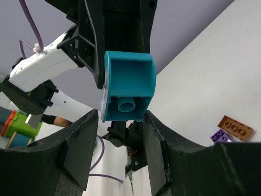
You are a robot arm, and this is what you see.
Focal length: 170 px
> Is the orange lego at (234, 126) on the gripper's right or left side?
right
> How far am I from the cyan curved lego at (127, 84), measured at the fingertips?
4.5 cm
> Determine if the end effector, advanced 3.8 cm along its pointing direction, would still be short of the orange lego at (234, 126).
yes
